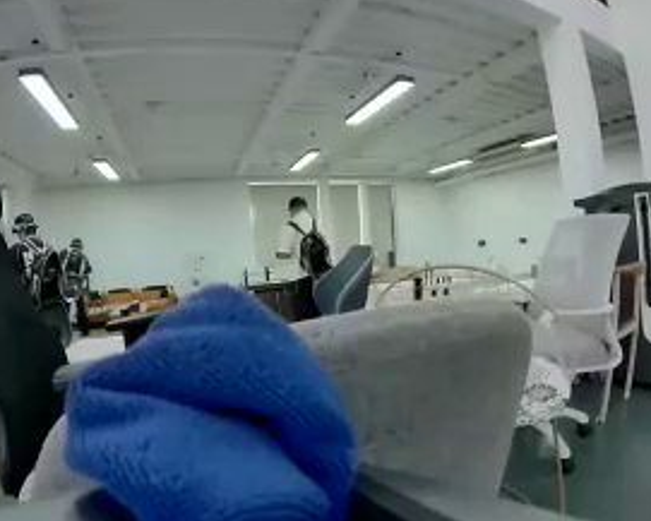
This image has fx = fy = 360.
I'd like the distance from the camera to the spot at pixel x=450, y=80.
The estimated depth of the spot at pixel x=450, y=80 from the camera is 373.0 centimetres.
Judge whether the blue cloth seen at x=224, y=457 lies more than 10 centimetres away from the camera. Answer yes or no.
no
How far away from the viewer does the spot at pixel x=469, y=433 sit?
The distance between the lens and the spot at pixel x=469, y=433 is 15.4 centimetres.
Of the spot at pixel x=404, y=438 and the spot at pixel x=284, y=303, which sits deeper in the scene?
Of the spot at pixel x=404, y=438 and the spot at pixel x=284, y=303, the one farther from the camera is the spot at pixel x=284, y=303.
